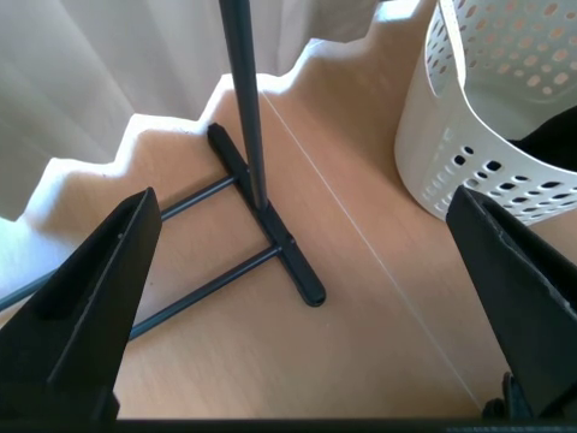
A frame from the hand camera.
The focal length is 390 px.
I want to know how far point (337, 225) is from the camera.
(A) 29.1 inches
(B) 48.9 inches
(A) 29.1 inches
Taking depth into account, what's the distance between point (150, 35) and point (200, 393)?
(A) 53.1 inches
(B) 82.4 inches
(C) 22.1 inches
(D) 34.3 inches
(C) 22.1 inches
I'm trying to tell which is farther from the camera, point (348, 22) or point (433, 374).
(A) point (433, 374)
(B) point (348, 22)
(B) point (348, 22)
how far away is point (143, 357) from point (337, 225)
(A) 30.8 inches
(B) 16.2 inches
(B) 16.2 inches
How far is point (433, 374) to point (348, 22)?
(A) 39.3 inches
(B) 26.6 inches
(B) 26.6 inches
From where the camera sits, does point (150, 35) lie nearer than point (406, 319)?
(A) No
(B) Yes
(B) Yes
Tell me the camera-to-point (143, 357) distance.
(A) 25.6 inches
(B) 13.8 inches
(A) 25.6 inches
